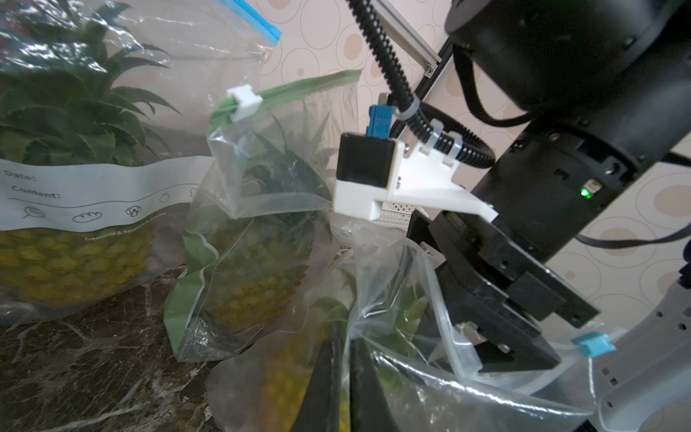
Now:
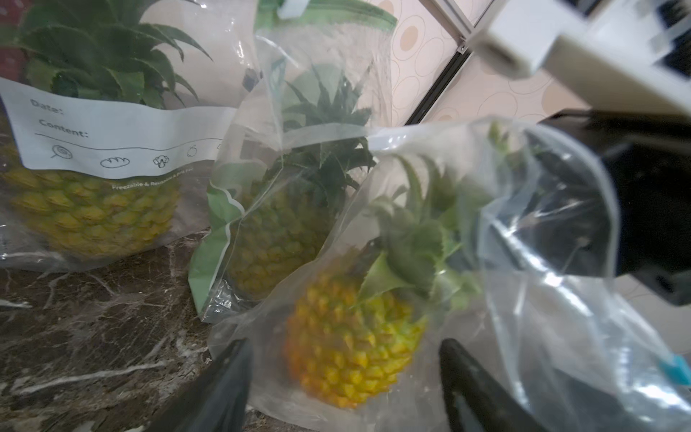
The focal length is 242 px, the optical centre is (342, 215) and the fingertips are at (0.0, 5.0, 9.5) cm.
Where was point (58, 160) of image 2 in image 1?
[30, 220]
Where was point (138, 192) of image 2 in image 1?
[111, 240]
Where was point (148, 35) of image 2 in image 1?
[117, 106]
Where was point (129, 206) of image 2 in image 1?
[102, 254]
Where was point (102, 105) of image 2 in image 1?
[73, 169]
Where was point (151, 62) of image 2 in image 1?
[121, 125]
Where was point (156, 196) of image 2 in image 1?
[129, 241]
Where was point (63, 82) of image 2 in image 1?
[36, 148]
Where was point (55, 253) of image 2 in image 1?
[25, 304]
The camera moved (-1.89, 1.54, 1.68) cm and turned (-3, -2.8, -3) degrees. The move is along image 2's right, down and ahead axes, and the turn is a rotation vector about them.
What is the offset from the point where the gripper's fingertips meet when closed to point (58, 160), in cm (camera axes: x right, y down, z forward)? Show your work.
Match in image 1: (30, 220)
Lens distortion: small, but non-square pixels can throw off triangulation
Depth by eye ≈ 15.4 cm
Right of the camera ≈ -18.1 cm
Down from the camera ≈ -3.3 cm
From the fingertips = (right, down, depth) - fingertips = (-18.1, -3.3, 15.4) - (0.0, 5.0, 9.5) = (-18.1, -8.3, 5.9) cm
Between the fingers? no
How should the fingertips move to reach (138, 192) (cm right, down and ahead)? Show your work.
Match in image 1: (111, 240)
Lens distortion: small, but non-square pixels can throw off triangulation
Depth by eye ≈ 19.1 cm
Right of the camera = (x - centre x) * depth / focal length = (138 - 342) * 19.1 / 242 = -16.1 cm
Down from the camera = (y - centre y) * depth / focal length = (192 - 215) * 19.1 / 242 = -1.8 cm
From the fingertips = (right, down, depth) - fingertips = (-16.1, -1.8, 19.1) - (0.0, 5.0, 9.5) = (-16.1, -6.8, 9.6) cm
Between the fingers? no
